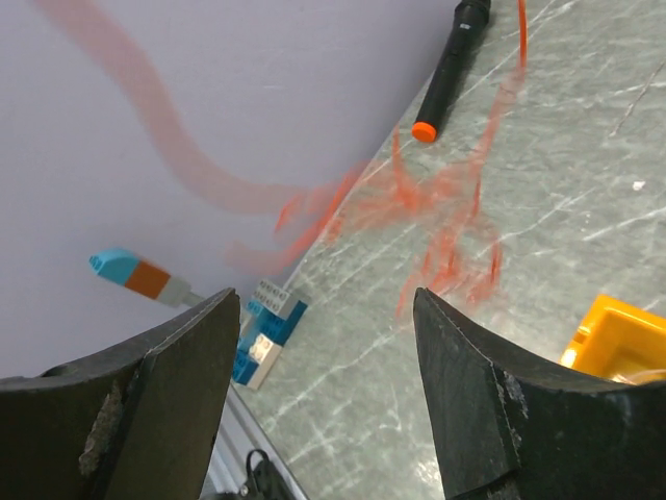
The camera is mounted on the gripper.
In camera coordinates, the point at (357,483) has a depth of 39.9 cm.
In camera coordinates, the point at (528,471) has a depth of 6.3 cm.
In camera coordinates, the point at (436,349) has a depth of 11.5 cm.
In camera coordinates, the point at (374,397) has a depth of 43.2 cm.
In camera coordinates, the point at (631,129) has a depth of 40.0 cm.
In camera coordinates, the point at (337,352) has a depth of 48.6 cm.
From the viewpoint of this photo, the point at (369,305) is 49.0 cm away.
